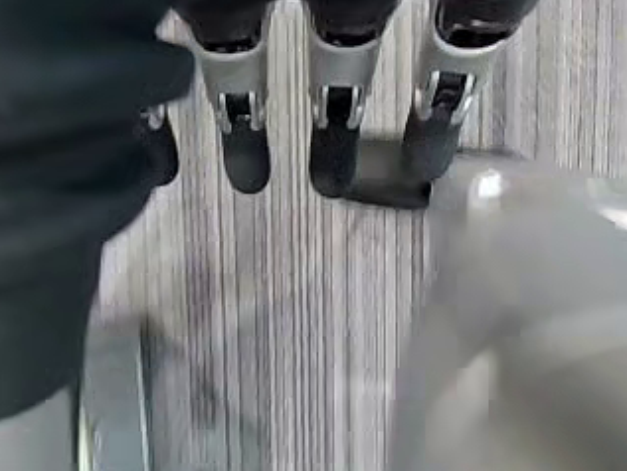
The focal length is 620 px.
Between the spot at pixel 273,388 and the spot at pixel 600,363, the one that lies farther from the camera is the spot at pixel 273,388.
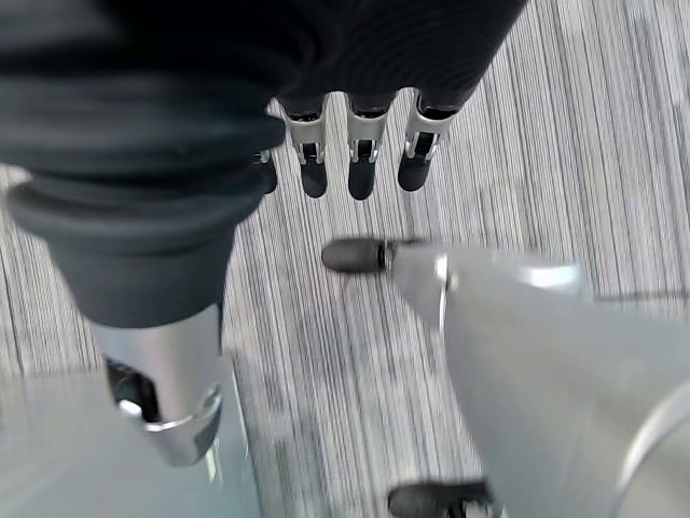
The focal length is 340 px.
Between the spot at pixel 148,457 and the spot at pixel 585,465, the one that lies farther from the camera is the spot at pixel 148,457.
